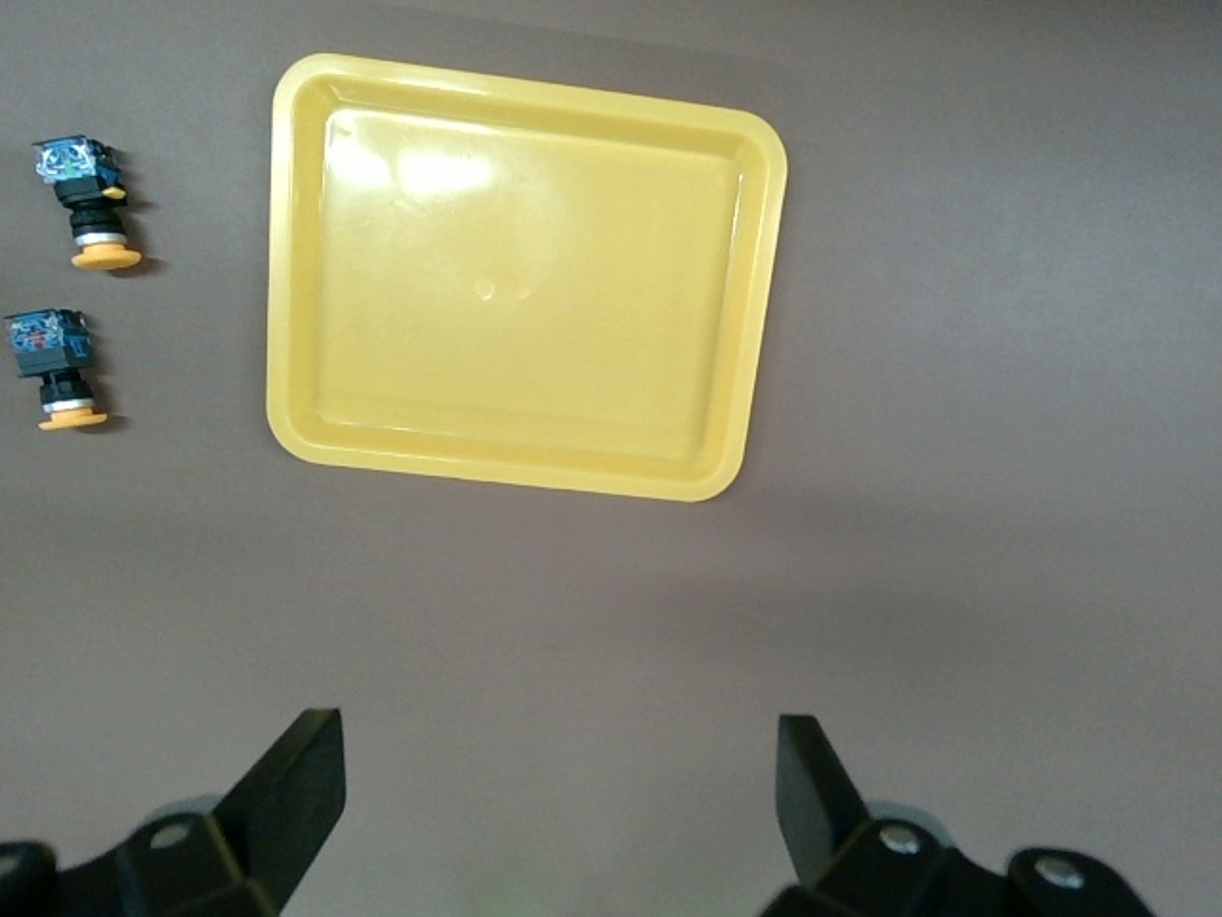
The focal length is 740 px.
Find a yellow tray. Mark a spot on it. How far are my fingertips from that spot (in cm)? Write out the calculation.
Where the fingertips would meet: at (567, 730), depth ~ 16.4 cm
Yellow tray: at (524, 268), depth ~ 51.9 cm
Ahead = object depth - fingertip depth = 51.9 - 16.4 = 35.5 cm
Right of the fingertips ~ -5.4 cm
Down from the fingertips ~ -19.5 cm
Distance = sqrt(ahead**2 + right**2 + down**2) = sqrt(35.5**2 + (-5.4)**2 + (-19.5)**2) = 40.9 cm
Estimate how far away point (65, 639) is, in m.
0.56
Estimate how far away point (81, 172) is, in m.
0.47
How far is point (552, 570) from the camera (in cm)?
56.5
